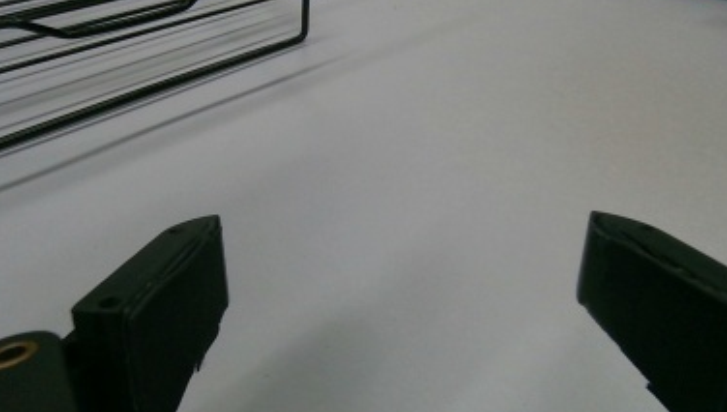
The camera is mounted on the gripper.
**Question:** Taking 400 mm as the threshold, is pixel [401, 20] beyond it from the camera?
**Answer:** no

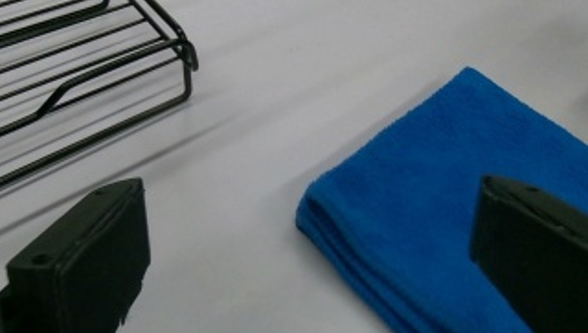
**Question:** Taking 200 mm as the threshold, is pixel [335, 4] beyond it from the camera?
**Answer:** yes

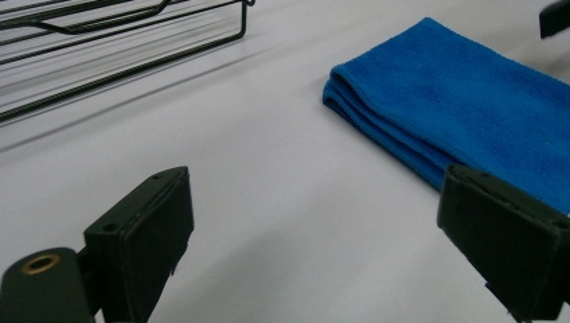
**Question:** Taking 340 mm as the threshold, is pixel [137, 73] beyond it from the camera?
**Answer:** no

